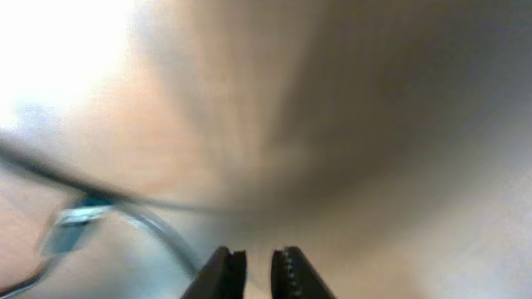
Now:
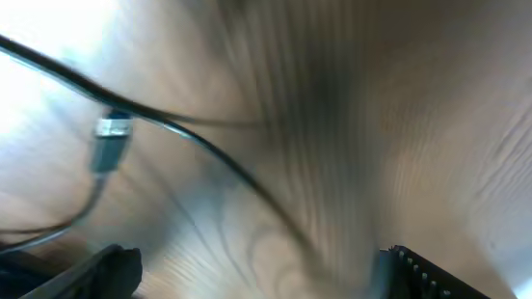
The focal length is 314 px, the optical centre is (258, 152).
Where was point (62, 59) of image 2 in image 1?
[29, 155]
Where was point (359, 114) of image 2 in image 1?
[345, 220]
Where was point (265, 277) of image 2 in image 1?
out of view
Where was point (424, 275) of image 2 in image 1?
on the gripper
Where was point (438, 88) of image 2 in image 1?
[427, 204]
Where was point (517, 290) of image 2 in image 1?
out of view
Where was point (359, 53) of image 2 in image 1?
[357, 174]
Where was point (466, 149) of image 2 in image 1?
[442, 250]
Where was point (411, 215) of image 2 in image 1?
[377, 297]
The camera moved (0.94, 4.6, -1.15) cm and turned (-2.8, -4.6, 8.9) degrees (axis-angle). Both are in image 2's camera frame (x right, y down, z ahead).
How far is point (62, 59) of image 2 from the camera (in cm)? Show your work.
Match in image 1: (29, 155)
Lens distortion: small
Corrected for the turn = (29, 155) rotated by (2.8, 4.6, -8.9) degrees = (68, 172)
Disparity in y = 172 − 59 = 113 px
Pixels from centre = 172 − 152 = 20 px
Depth = (focal length × move down − pixels from centre × move ahead) / disparity = (314 × 4.6 − 20 × (-1.15)) / 113 = (1444.4 − (-23)) / 113 = 1467.4 / 113 = 13.0 cm
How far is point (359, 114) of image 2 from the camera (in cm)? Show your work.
Match in image 1: (345, 220)
Lens distortion: small
Corrected for the turn = (345, 220) rotated by (2.8, 4.6, -8.9) degrees = (380, 189)
Disparity in y = 189 − 114 = 75 px
Pixels from centre = 189 − 152 = 37 px
Depth = (focal length × move down − pixels from centre × move ahead) / disparity = (314 × 4.6 − 37 × (-1.15)) / 75 = (1444.4 − (-42.55)) / 75 = 1486.95 / 75 = 19.8 cm
